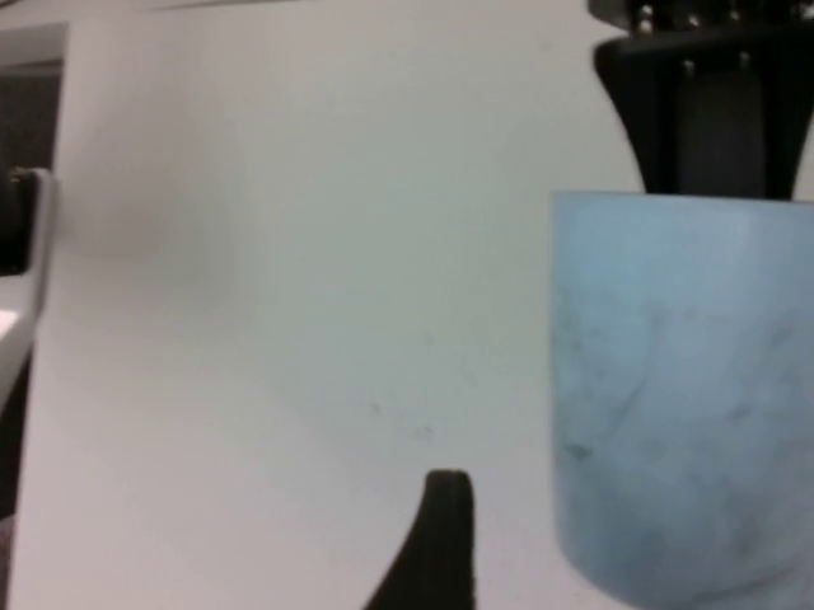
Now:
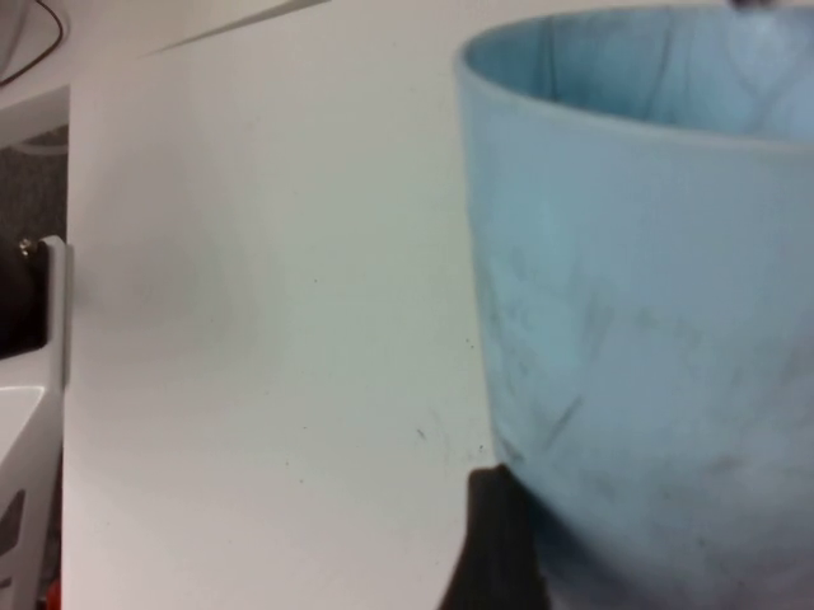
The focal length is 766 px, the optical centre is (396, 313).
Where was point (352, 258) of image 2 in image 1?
[336, 245]
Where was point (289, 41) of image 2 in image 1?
[297, 29]
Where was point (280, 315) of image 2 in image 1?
[261, 285]
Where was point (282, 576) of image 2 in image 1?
[240, 520]
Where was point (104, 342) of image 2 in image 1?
[84, 279]
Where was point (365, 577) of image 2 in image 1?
[316, 531]
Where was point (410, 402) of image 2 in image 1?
[374, 384]
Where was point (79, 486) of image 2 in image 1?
[46, 411]
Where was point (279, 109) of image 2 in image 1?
[280, 92]
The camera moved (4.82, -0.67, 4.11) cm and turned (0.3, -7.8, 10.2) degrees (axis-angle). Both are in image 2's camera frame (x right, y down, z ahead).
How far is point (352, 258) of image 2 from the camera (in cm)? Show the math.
Match in image 1: (336, 245)
Lens distortion: small
Without the rotation = (336, 245) rotated by (-0.3, 7.8, -10.2) degrees = (429, 252)
Shift in x = 429 - 352 = 77 px
Pixels from centre = 429 - 396 = 33 px
Depth = (focal length * move right - pixels from centre * move ahead) / shift = (766 * 4.82 - 33 * 4.11) / 77 = (3692.12 - 135.63) / 77 = 3556.49 / 77 = 46.2 cm
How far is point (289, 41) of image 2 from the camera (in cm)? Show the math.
Match in image 1: (297, 29)
Lens distortion: small
Without the rotation = (297, 29) rotated by (-0.3, 7.8, -10.2) degrees = (354, 50)
Shift in x = 354 - 289 = 65 px
Pixels from centre = 354 - 396 = -42 px
Depth = (focal length * move right - pixels from centre * move ahead) / shift = (766 * 4.82 - (-42) * 4.11) / 65 = (3692.12 - (-172.62)) / 65 = 3864.74 / 65 = 59.5 cm
